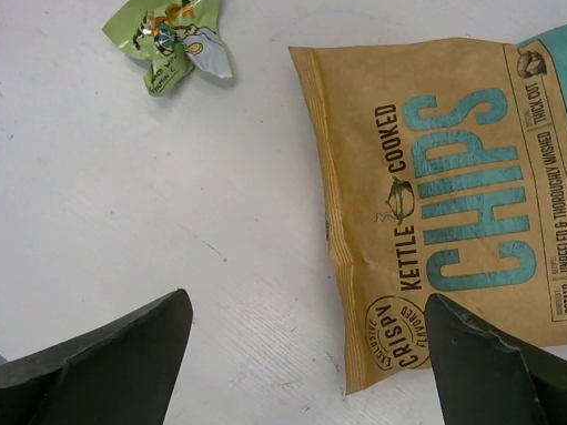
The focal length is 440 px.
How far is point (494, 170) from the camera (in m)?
0.217
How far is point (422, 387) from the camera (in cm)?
28.4
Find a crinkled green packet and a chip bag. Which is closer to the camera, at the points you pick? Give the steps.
Crinkled green packet: at (165, 26), depth ≈ 27.1 cm
Chip bag: at (500, 176), depth ≈ 21.5 cm
Depths: 21.5 < 27.1
Closer to the camera: chip bag
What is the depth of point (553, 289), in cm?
21.1
